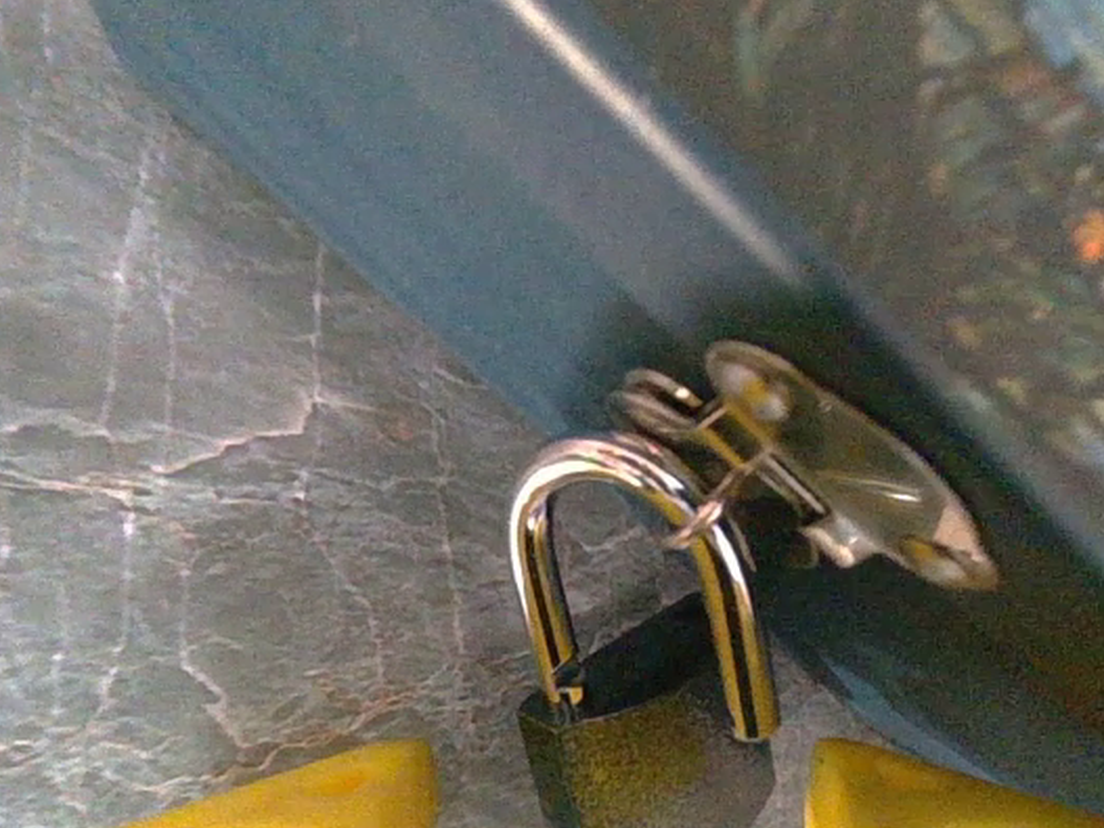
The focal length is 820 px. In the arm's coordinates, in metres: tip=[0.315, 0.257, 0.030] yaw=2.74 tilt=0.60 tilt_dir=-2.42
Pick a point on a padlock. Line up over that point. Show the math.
Padlock: at (646, 761)
Spot straight below the gripper: (625, 779)
Gap right in the picture ≈ 0.001 m
Gap up in the picture ≈ 0.004 m
Picture right, in the arm's axes = (cos(yaw), sin(yaw)) = (cos(2.74), sin(2.74)) = (-0.920, 0.391)
Picture up, in the arm's axes = (-sin(yaw), cos(yaw)) = (-0.391, -0.920)
Move = gap right × picture right + gap up × picture up = 0.001 × (-0.920, 0.391) + 0.004 × (-0.391, -0.920) = (-0.002, -0.003) m
Target = tip + move = (0.315, 0.257) + (-0.002, -0.003) = (0.313, 0.254) m
Length of the move = √((-0.002)² + (-0.003)²) = 0.004 m
Lined up before moving (within 0.02 m)? 0.004 < 0.02, so yes
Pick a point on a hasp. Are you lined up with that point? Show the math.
Hasp: at (845, 481)
Spot straight below the gripper: (625, 779)
Gap right in the picture ≈ 0.006 m
Gap up in the picture ≈ 0.032 m
Picture right, in the arm's axes = (cos(yaw), sin(yaw)) = (cos(2.74), sin(2.74)) = (-0.920, 0.391)
Picture up, in the arm's axes = (-sin(yaw), cos(yaw)) = (-0.391, -0.920)
Move = gap right × picture right + gap up × picture up = 0.006 × (-0.920, 0.391) + 0.032 × (-0.391, -0.920) = (-0.018, -0.027) m
Target = tip + move = (0.315, 0.257) + (-0.018, -0.027) = (0.297, 0.230) m
Length of the move = √((-0.018)² + (-0.027)²) = 0.032 m
Lined up (within 0.02 m)? 0.032 ≥ 0.02, so no
